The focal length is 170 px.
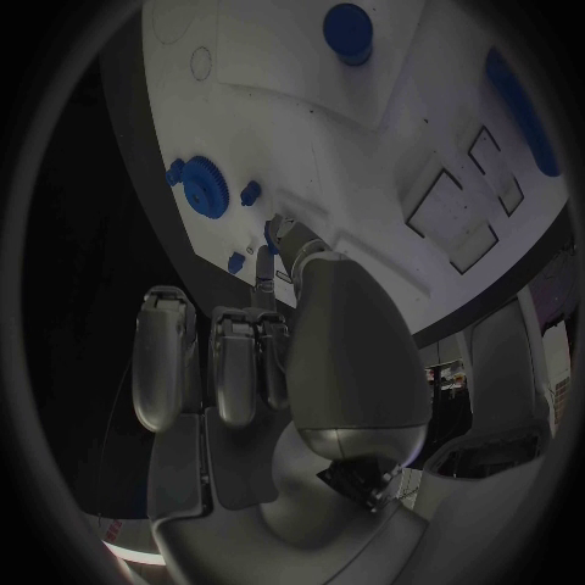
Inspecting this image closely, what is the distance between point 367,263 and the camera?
14.5 centimetres

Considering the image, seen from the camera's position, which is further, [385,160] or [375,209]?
[375,209]

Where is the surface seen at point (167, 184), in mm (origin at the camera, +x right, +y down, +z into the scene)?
(-178, -127, 181)

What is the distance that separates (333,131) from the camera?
0.284 feet

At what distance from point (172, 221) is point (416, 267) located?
0.370m

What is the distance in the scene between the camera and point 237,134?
109 millimetres

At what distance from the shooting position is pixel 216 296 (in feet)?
1.435

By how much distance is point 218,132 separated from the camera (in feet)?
0.361

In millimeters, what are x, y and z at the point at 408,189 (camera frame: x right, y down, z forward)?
(86, -59, 90)

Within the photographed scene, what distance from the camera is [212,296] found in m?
0.455

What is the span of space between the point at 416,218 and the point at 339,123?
0.235ft

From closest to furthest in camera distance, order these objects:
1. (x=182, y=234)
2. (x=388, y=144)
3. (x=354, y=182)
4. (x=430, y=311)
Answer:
(x=388, y=144), (x=354, y=182), (x=430, y=311), (x=182, y=234)

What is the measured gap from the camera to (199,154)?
0.131 meters

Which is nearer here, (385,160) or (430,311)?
(385,160)

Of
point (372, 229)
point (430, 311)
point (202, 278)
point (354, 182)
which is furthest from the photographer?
point (202, 278)

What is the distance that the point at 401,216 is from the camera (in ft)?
0.349

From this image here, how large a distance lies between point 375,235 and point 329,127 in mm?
81

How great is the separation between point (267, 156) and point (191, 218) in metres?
0.166

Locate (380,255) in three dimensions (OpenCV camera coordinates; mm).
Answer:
(87, -28, 139)

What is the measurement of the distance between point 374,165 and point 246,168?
10.7cm

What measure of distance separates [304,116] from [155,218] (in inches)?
13.83

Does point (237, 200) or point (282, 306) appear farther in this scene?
point (282, 306)

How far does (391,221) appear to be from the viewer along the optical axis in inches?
4.45
